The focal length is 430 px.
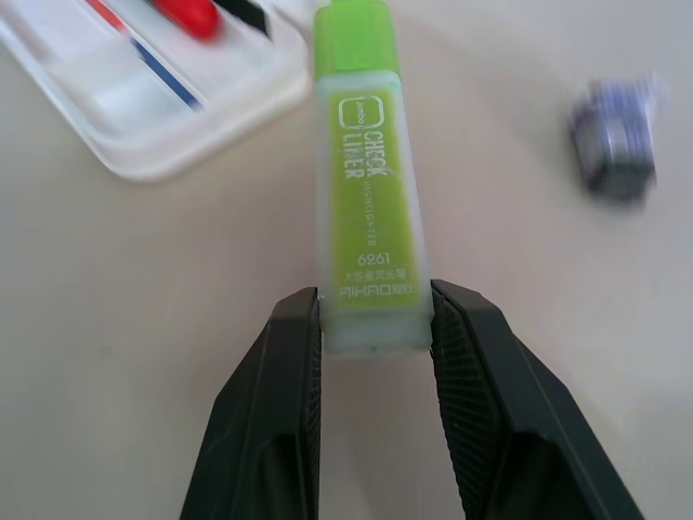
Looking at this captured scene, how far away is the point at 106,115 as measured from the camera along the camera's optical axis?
0.576 ft

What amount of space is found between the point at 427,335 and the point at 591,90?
14.4cm

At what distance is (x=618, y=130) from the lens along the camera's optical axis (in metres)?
0.142

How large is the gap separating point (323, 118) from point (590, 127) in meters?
0.102

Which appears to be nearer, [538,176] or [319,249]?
[319,249]

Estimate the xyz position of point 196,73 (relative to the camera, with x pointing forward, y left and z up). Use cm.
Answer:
(18.4, 6.3, 8.2)

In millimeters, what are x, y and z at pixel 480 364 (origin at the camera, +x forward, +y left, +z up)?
(65, -21, -16)

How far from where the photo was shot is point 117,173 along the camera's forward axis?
0.162m

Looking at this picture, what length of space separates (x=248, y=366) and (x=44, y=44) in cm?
21.0

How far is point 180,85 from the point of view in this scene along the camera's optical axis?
7.10 inches

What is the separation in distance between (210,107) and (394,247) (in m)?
0.118

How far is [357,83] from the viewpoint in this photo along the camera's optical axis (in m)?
0.111

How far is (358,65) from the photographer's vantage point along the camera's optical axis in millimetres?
114

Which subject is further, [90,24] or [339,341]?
[90,24]

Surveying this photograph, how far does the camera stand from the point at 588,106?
15.2cm

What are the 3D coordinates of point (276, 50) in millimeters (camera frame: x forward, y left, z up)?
(186, 29, 93)

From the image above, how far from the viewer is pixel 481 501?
6.5 centimetres

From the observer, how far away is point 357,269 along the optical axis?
0.090 meters

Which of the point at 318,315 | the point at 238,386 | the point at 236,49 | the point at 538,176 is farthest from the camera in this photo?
the point at 236,49

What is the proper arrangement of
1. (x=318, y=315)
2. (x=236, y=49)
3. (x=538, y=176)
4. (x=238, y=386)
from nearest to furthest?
(x=238, y=386), (x=318, y=315), (x=538, y=176), (x=236, y=49)

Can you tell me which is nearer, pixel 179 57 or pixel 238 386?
pixel 238 386

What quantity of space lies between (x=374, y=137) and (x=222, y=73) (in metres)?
0.112

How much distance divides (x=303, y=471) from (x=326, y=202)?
59mm
